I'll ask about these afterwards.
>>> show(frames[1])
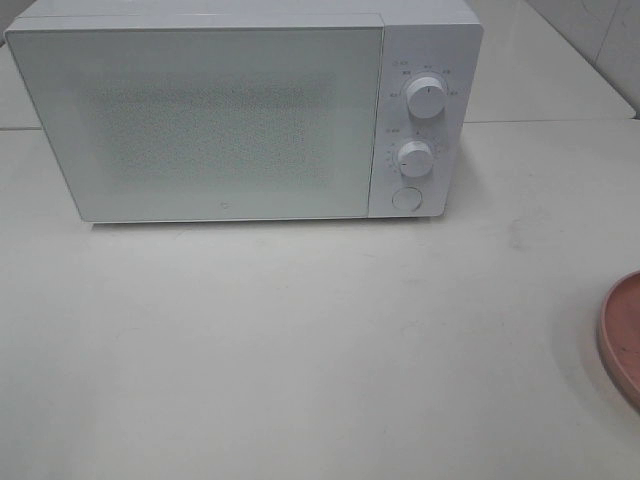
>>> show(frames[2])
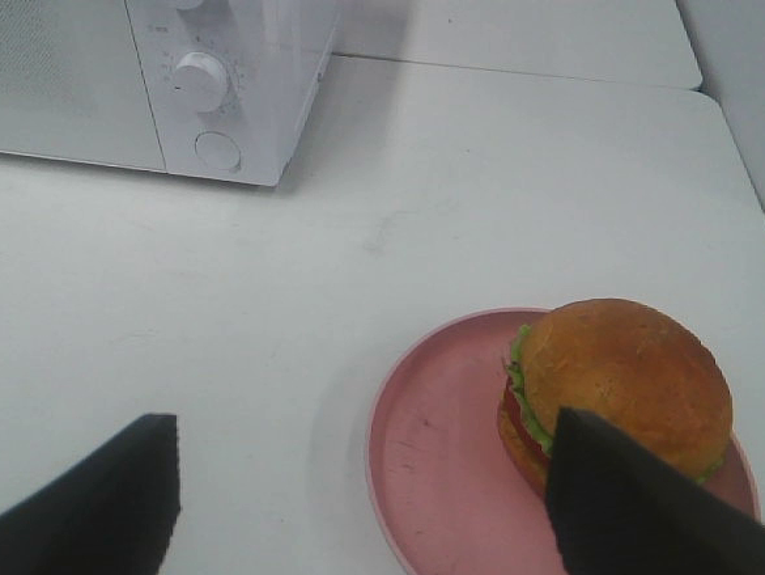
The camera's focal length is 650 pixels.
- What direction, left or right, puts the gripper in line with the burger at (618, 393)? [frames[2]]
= right
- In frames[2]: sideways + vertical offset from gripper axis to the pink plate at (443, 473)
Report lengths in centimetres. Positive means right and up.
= 5.0, -16.6
